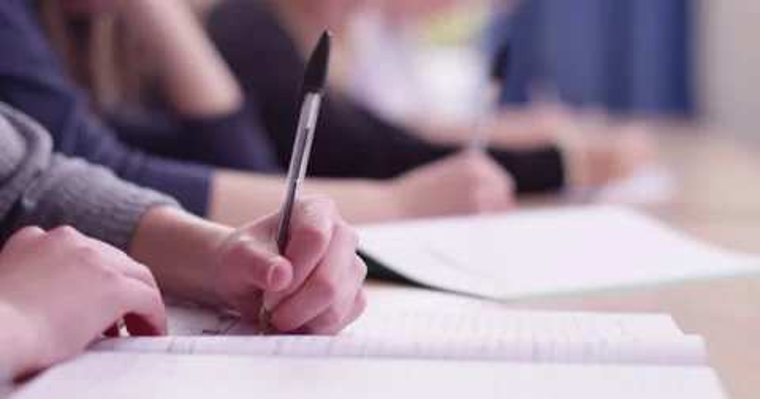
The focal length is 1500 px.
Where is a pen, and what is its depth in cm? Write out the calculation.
Location: (300, 149)
Endpoints: (262, 333), (325, 32)
Size in the image = sqrt((325 - 262)^2 + (333 - 32)^2) = 308 px
Physical size: about 14.0 cm
Distance = focal length * physical size / size in the image = 1500 * 14.0 / 308 = 68.2 cm
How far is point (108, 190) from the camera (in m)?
0.803
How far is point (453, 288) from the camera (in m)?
0.797
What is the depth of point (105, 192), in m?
0.801
